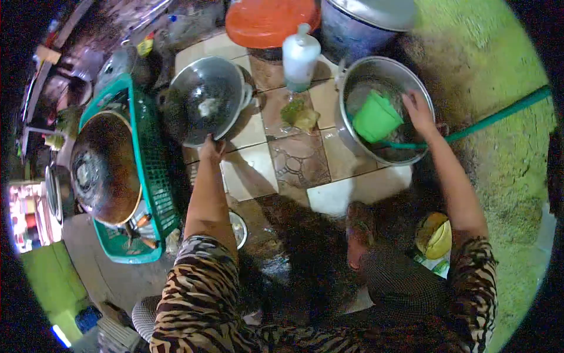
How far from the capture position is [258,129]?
0.67 metres

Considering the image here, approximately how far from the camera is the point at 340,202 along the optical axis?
666mm

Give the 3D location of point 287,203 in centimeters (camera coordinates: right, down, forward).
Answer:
(0.7, 11.8, 68.4)

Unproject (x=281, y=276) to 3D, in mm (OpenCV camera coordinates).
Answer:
(-16, 385, 592)

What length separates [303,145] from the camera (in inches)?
25.88

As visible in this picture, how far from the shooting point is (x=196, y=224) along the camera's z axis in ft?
0.99

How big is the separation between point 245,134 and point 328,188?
0.37 m

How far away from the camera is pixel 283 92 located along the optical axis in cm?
63.8

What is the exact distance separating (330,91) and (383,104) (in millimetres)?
213

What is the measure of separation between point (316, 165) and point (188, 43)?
33.72 inches

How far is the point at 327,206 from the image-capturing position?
668 mm

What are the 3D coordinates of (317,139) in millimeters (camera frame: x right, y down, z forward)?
(114, -121, 653)

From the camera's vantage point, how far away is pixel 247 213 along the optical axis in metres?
0.70

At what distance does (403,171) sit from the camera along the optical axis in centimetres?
64.0

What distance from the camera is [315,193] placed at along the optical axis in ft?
2.18
